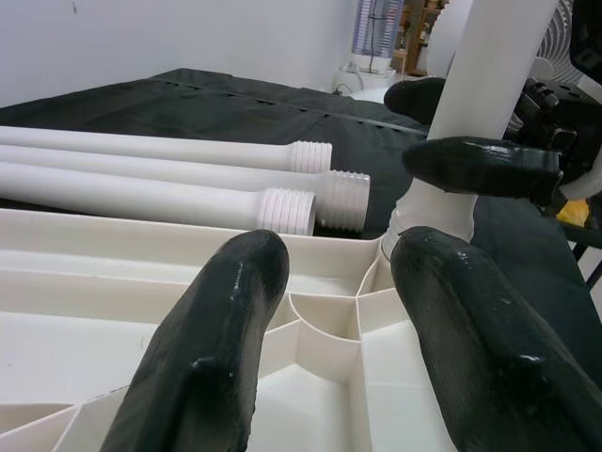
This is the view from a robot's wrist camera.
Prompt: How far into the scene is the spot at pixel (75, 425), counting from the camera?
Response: 12.3cm.

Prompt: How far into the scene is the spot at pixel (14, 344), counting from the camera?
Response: 18.4cm.

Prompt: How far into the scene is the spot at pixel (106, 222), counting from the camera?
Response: 23.8cm.

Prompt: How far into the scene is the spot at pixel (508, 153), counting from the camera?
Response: 17.7cm.

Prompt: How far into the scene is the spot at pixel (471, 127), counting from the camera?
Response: 18.8cm.

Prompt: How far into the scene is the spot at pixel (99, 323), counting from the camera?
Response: 19.9cm.

